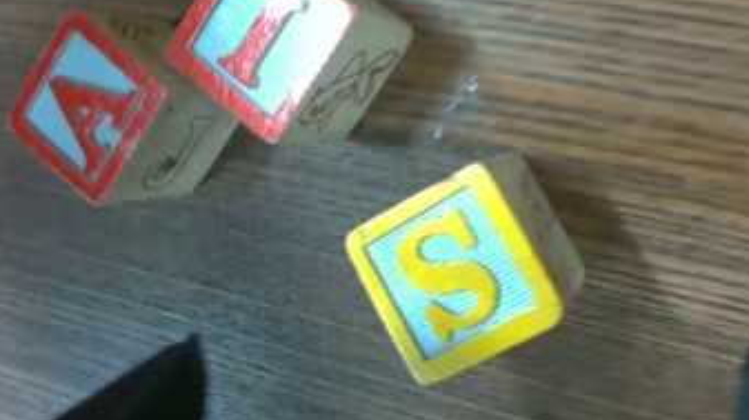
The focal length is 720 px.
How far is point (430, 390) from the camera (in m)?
0.15
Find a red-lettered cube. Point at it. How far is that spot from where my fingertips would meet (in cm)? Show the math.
Where the fingertips would meet: at (469, 383), depth ≈ 9.5 cm
Red-lettered cube: at (114, 118), depth ≈ 14.0 cm
Ahead = object depth − fingertip depth = 14.0 − 9.5 = 4.5 cm
Right of the fingertips ≈ -6.9 cm
Down from the fingertips ≈ -3.5 cm
Straight-line distance = √(ahead² + right² + down²) = √(4.5² + (-6.9)² + (-3.5)²) = 9.0 cm
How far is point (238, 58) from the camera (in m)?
0.13
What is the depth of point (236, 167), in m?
0.17
